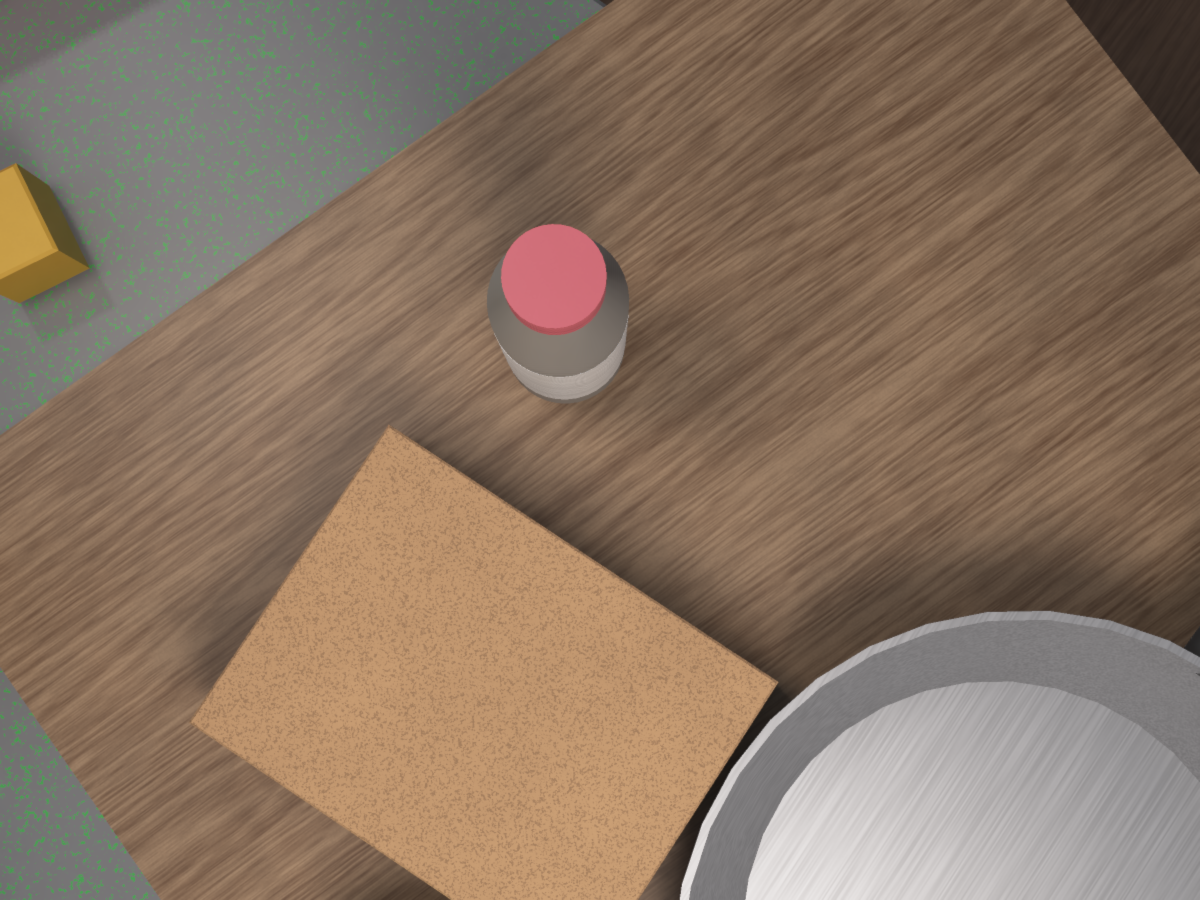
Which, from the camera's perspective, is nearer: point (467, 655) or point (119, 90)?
point (467, 655)

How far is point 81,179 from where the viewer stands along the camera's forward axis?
567 millimetres

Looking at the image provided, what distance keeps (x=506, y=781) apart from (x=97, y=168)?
27.6 cm

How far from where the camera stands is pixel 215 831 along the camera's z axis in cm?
54.8

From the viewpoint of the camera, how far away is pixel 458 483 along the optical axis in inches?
20.25

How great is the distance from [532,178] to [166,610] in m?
0.211

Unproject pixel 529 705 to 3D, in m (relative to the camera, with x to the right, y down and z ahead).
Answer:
(-0.024, 0.086, 0.509)

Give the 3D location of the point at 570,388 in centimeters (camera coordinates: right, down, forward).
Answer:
(-1.0, -2.1, 51.3)

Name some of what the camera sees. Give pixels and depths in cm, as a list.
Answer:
- bottle (560,313): 42.7 cm

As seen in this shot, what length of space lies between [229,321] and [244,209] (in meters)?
0.043

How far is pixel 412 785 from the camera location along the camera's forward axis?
507 millimetres

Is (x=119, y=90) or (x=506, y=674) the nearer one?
(x=506, y=674)

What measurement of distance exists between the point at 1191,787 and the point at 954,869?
0.299ft

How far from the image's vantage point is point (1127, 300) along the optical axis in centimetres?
56.3

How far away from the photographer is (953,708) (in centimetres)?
54.7

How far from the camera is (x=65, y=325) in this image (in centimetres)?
56.3

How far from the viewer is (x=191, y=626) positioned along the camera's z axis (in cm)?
55.4

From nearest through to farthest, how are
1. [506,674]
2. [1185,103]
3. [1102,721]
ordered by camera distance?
[506,674], [1102,721], [1185,103]
